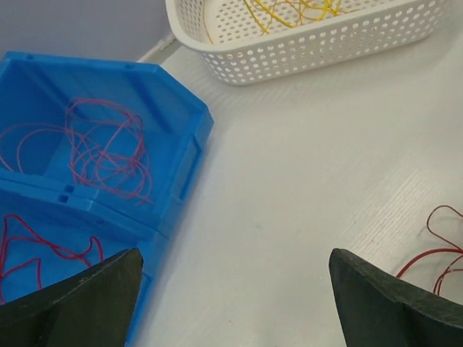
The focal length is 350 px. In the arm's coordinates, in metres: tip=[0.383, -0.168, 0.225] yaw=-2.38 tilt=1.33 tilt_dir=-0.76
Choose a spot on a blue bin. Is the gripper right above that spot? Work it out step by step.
Blue bin: pixel (32, 88)
Where the gripper would land: (290, 322)
Offset right in the picture ≈ -0.286 m
Offset up in the picture ≈ 0.273 m
Picture right, in the arm's axes = (cos(yaw), sin(yaw)) = (cos(-2.38), sin(-2.38)) = (-0.724, -0.690)
Picture up, in the arm's axes = (-sin(yaw), cos(yaw)) = (0.690, -0.724)
Move = offset right · picture right + offset up · picture up = -0.286 · (-0.724, -0.690) + 0.273 · (0.690, -0.724) = (0.395, 0.000) m
Goal = tip + move = (0.383, -0.168) + (0.395, 0.000) = (0.778, -0.168) m
Length of the move = √(0.395² + 0.000²) = 0.395 m
Lined up (within 0.02 m)? 0.395 ≥ 0.02, so no
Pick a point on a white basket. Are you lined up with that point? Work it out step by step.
White basket: pixel (243, 57)
Where the gripper would land: (290, 322)
Offset right in the picture ≈ -0.027 m
Offset up in the picture ≈ 0.277 m
Picture right, in the arm's axes = (cos(yaw), sin(yaw)) = (cos(-2.38), sin(-2.38)) = (-0.724, -0.690)
Picture up, in the arm's axes = (-sin(yaw), cos(yaw)) = (0.690, -0.724)
Move = offset right · picture right + offset up · picture up = -0.027 · (-0.724, -0.690) + 0.277 · (0.690, -0.724) = (0.211, -0.182) m
Goal = tip + move = (0.383, -0.168) + (0.211, -0.182) = (0.594, -0.350) m
Length of the move = √(0.211² + (-0.182)²) = 0.279 m
Lined up (within 0.02 m)? 0.279 ≥ 0.02, so no
